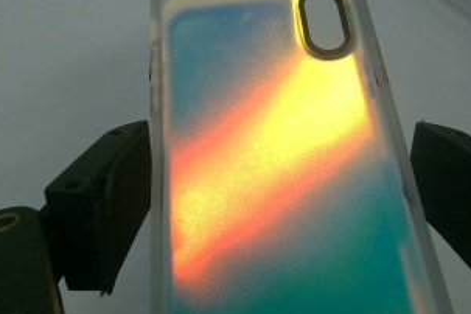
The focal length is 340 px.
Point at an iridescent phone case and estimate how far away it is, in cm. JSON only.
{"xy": [293, 241], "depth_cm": 8.0}
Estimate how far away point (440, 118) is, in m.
0.214
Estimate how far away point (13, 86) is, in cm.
18.4
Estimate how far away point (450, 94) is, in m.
0.225
